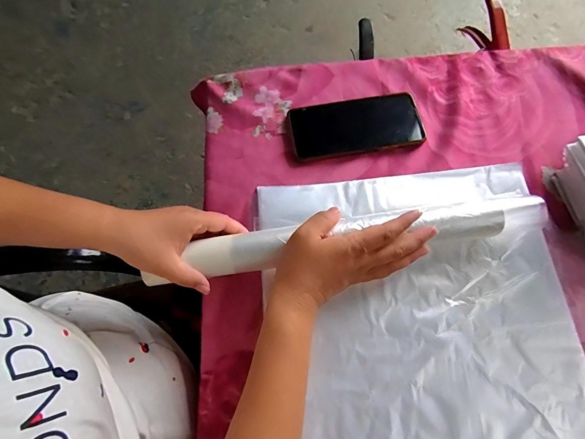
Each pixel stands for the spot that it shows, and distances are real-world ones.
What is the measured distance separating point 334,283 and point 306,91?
26.5cm

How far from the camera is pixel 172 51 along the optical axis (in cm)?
123.6

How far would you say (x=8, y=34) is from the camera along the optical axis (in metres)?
1.165

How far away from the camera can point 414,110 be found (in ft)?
1.326

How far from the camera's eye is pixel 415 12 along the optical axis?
126.7 centimetres

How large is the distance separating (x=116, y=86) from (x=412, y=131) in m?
1.127

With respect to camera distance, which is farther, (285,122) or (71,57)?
(71,57)

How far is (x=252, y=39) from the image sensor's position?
125.5 centimetres

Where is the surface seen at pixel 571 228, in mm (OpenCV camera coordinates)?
(308, 10, 357)

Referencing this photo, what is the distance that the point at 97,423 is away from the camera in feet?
0.712

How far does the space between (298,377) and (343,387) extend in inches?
2.80

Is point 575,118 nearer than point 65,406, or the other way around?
point 65,406

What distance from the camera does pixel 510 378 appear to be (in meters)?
0.310

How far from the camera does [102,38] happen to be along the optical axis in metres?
1.228

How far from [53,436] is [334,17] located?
1.388 metres

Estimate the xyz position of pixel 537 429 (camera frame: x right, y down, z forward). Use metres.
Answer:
(0.225, 0.192, 0.297)

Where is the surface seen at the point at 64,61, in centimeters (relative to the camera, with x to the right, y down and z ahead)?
(-82.6, -57.0, 117.2)

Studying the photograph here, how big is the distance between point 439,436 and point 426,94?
0.388 meters

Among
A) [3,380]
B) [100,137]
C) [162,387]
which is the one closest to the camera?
[3,380]

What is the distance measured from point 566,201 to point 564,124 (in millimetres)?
104

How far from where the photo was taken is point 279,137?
41.7 centimetres

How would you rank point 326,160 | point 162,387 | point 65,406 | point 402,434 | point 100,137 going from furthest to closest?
1. point 100,137
2. point 326,160
3. point 162,387
4. point 402,434
5. point 65,406

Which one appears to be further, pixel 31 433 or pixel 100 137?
pixel 100 137
